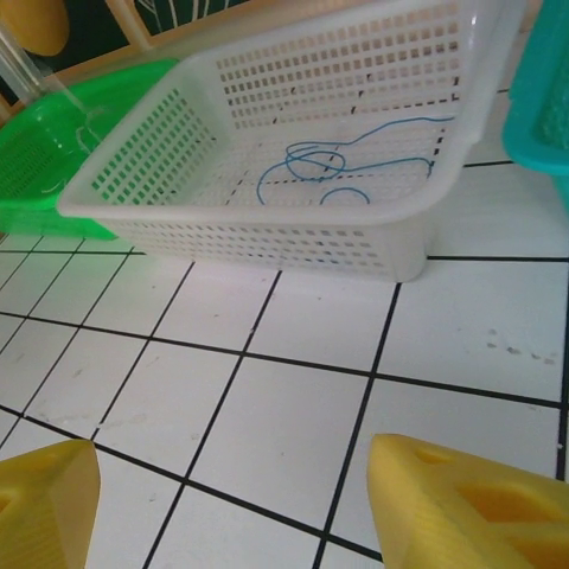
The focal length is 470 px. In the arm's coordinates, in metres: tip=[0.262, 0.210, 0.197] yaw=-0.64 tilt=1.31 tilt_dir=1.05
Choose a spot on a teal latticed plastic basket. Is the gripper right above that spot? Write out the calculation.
Teal latticed plastic basket: at (550, 113)
Spot straight below the gripper: below the picture
Offset right in the picture ≈ 0.152 m
Offset up in the picture ≈ 0.199 m
Picture right, in the arm's axes = (cos(yaw), sin(yaw)) = (cos(-0.64), sin(-0.64)) = (0.802, -0.597)
Picture up, in the arm's axes = (-sin(yaw), cos(yaw)) = (0.597, 0.802)
Move = offset right * picture right + offset up * picture up = 0.152 * (0.802, -0.597) + 0.199 * (0.597, 0.802) = (0.241, 0.069) m
Goal = tip + move = (0.262, 0.210) + (0.241, 0.069) = (0.503, 0.279) m
Distance to move = sqrt(0.241^2 + 0.069^2) = 0.251 m
Lined up (within 0.02 m)? 0.251 >= 0.02, so no
